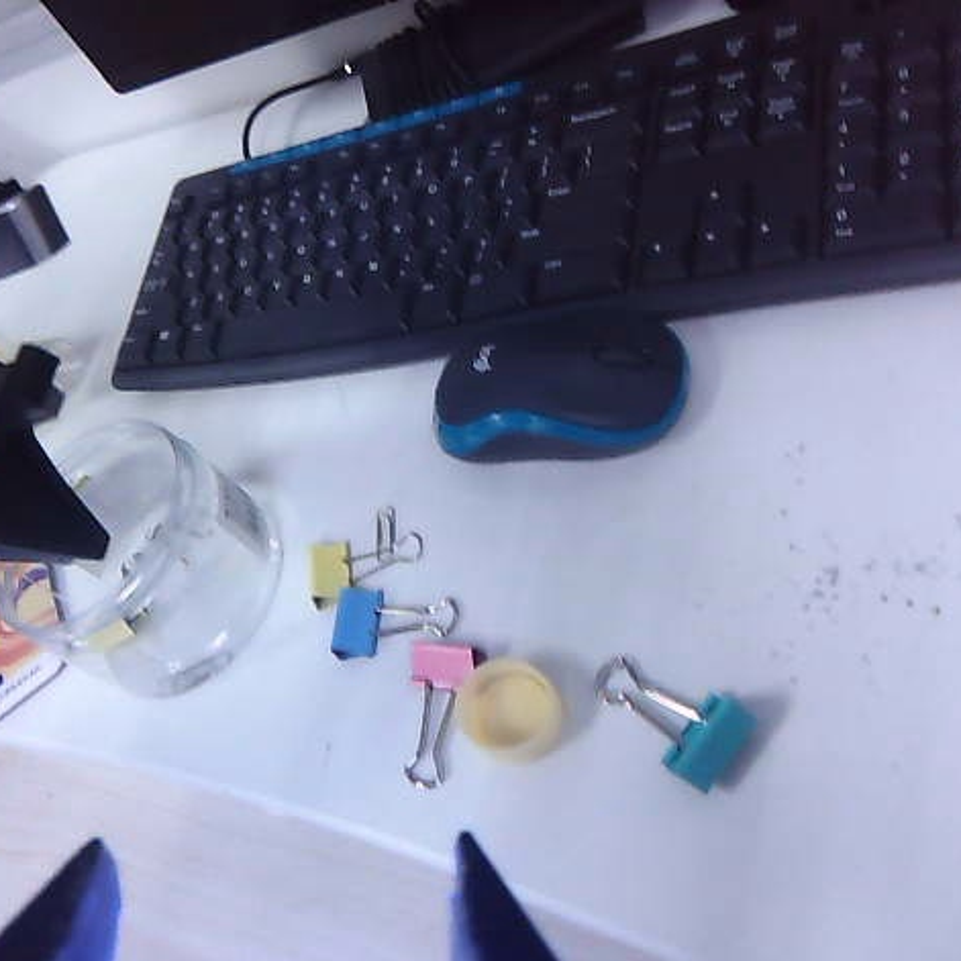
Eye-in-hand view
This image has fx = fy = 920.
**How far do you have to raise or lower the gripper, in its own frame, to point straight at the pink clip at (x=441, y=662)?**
13.8 centimetres down

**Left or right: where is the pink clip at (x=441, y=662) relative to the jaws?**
right

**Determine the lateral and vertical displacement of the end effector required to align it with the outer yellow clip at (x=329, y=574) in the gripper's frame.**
1.5 centimetres left and 14.2 centimetres down

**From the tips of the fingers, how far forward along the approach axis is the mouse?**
23.8 centimetres

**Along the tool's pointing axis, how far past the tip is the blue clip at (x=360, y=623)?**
21.0 centimetres

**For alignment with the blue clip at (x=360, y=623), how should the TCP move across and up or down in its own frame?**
0.2 centimetres left and 14.6 centimetres down

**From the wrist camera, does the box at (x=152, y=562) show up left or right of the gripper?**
left

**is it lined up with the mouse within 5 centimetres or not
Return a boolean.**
false

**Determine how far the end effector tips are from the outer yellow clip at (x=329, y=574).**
27.5 centimetres

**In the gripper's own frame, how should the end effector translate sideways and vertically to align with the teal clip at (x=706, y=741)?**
9.9 centimetres right and 11.6 centimetres down

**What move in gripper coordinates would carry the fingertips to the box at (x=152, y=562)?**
8.0 centimetres left, 12.5 centimetres down and 21.9 centimetres forward

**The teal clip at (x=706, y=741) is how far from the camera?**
26.1 centimetres

